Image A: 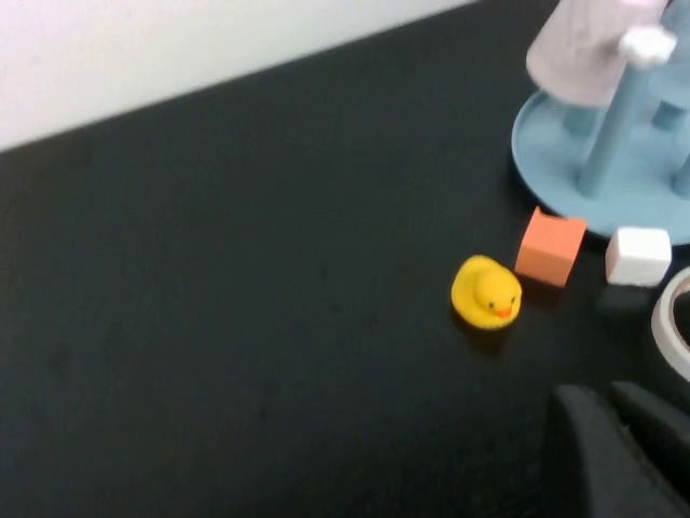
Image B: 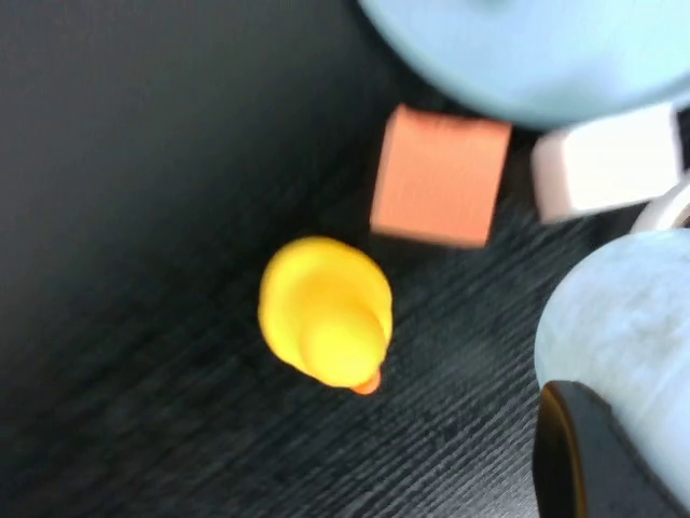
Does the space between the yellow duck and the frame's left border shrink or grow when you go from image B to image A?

grow

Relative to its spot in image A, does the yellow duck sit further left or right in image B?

left

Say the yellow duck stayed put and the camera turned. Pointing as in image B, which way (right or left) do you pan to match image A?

left

